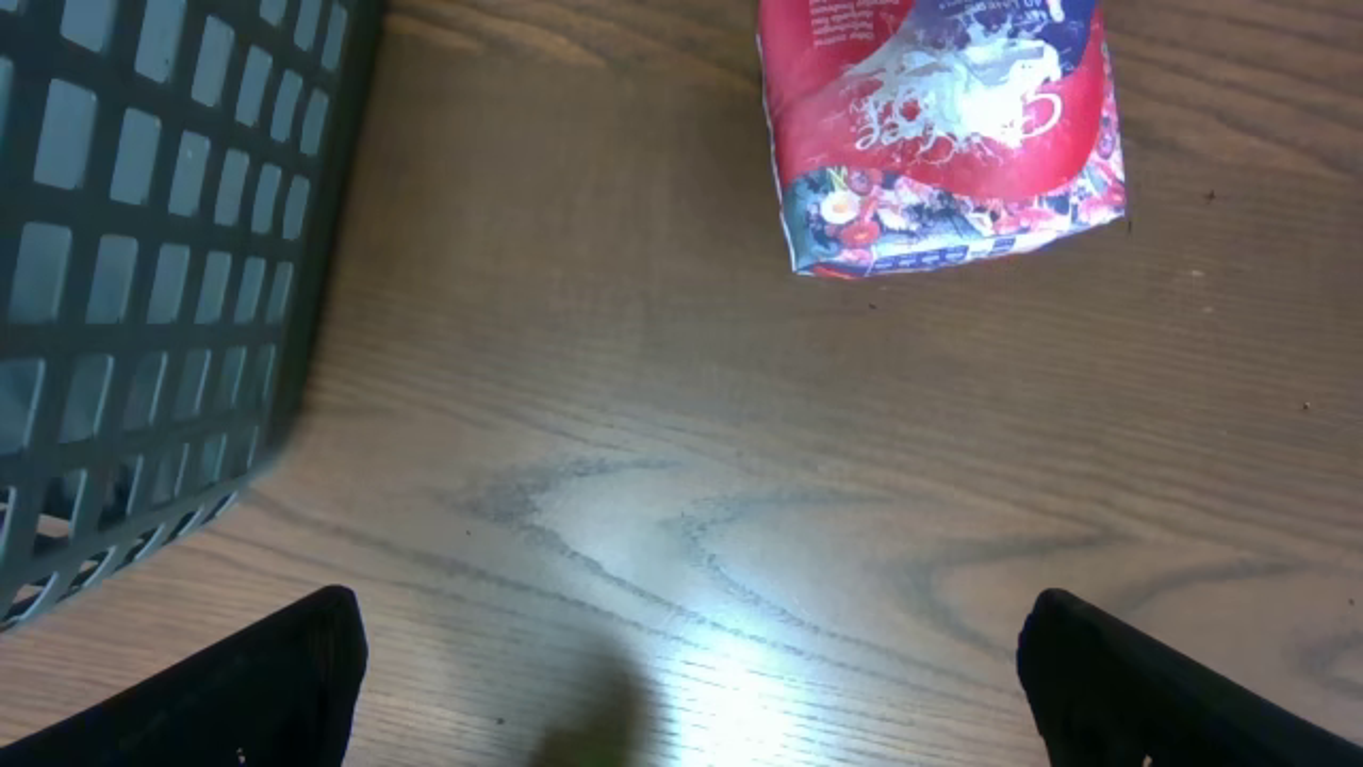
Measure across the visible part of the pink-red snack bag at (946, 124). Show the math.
True size ≈ 13.3 cm
Edges: (773, 142), (1114, 107)
Size in pixels = √((1114 − 773)² + (142 − 107)²) = 343 px
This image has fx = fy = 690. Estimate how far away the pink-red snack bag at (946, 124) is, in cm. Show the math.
Depth = focal length × true size ÷ size in pixels = 690 × 13.3 ÷ 343 = 26.8 cm
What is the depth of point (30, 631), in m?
0.366
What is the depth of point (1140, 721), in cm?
7.2
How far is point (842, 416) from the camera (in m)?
0.334
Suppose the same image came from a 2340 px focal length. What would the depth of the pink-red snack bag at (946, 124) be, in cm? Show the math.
Depth = focal length × true size ÷ size in pixels = 2340 × 13.3 ÷ 343 = 90.7 cm
